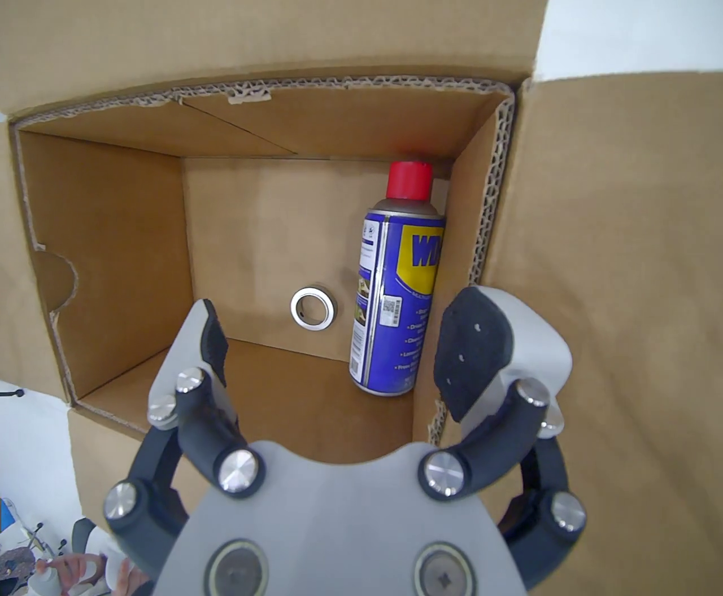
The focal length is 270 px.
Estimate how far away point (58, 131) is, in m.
0.177
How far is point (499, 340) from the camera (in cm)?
7.9
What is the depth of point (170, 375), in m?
0.087
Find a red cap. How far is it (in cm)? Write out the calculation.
Position in the image: (410, 179)
Edge pixels: (388, 178), (431, 181)
Apparent span = sqrt((431 - 388)^2 + (181 - 178)^2) = 43 px
True span: about 3.3 cm
Depth = focal length * true span / apparent span = 270 * 3.3 / 43 = 20.7 cm
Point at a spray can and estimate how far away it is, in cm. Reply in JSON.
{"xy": [403, 230], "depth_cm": 19.7}
